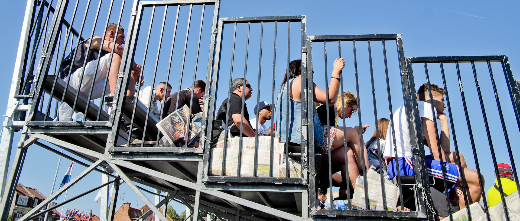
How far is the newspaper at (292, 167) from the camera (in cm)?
286.3
